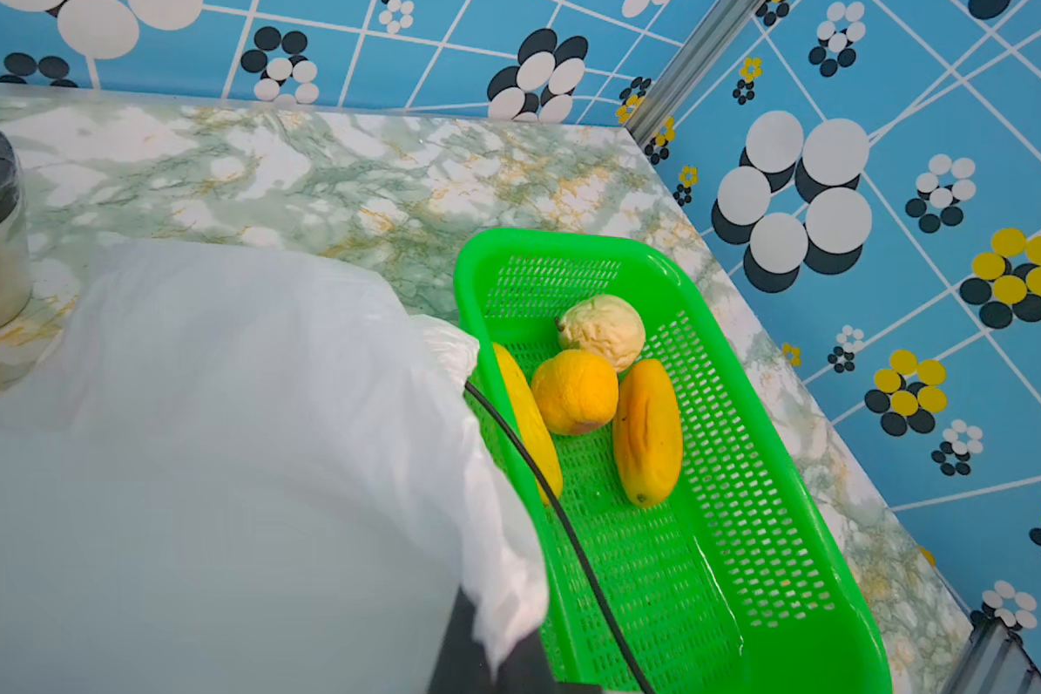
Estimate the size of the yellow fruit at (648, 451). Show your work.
Actual span ≈ 12.0 cm
Opposite edges: (648, 359), (648, 506)
Span in pixels = 506 − 359 = 147 px
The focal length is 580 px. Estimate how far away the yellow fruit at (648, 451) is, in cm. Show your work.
Depth = focal length × actual span / span in pixels = 580 × 12.0 / 147 = 47.3 cm
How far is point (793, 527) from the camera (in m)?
0.460
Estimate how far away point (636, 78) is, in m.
0.856
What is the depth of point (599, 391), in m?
0.468
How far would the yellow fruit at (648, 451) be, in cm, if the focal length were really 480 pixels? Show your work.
Depth = focal length × actual span / span in pixels = 480 × 12.0 / 147 = 39.2 cm
